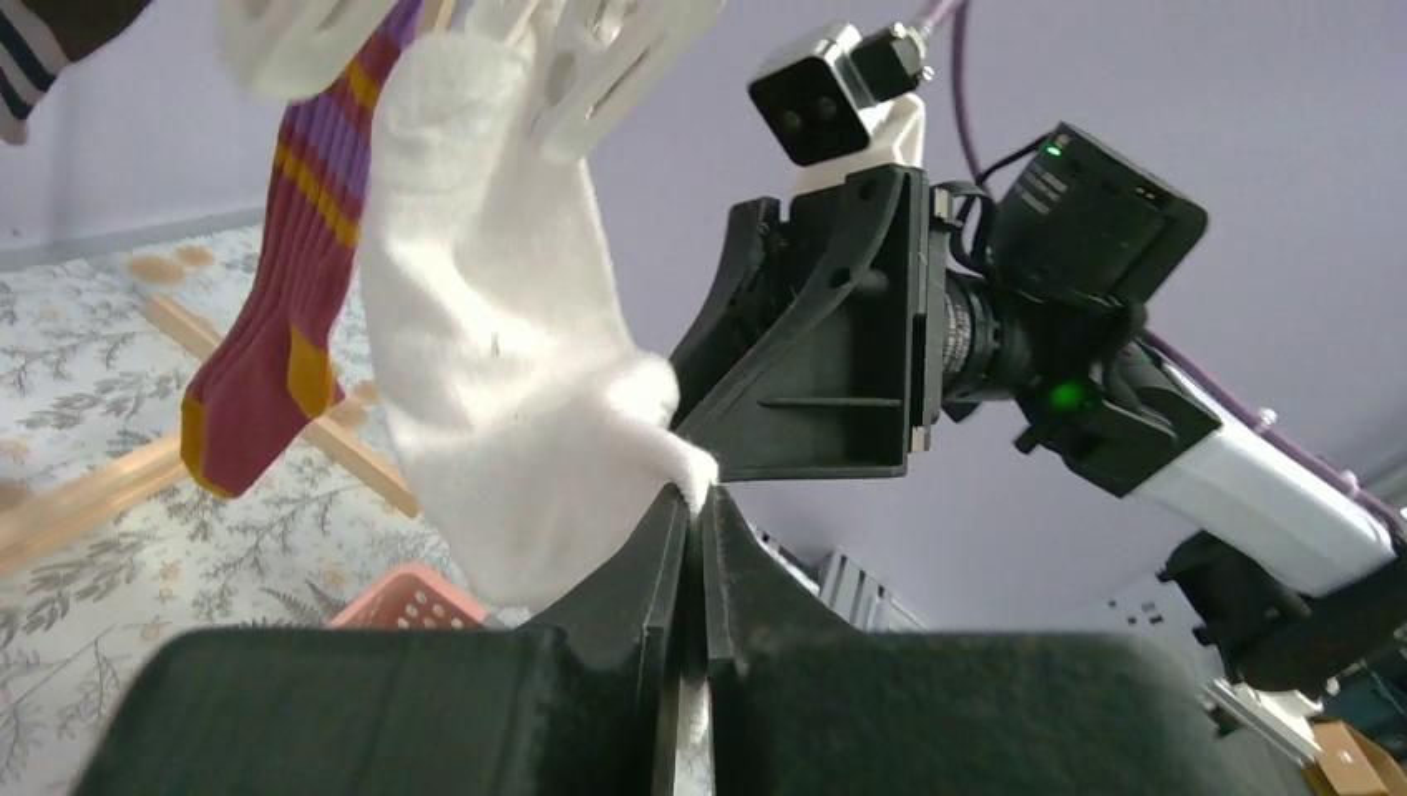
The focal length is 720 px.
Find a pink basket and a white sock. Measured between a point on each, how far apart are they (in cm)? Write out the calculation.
Pink basket: at (412, 601), depth ≈ 46.0 cm
White sock: at (530, 402), depth ≈ 18.8 cm
Difference across the image ≈ 19.3 cm
Depth difference = 46.0 − 18.8 = 27.2 cm
Distance = √(difference across the image² + depth difference²) = √(19.3² + 27.2²) = 33.4 cm
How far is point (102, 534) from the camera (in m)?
0.44
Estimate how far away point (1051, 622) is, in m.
0.83
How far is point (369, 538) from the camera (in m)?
0.55
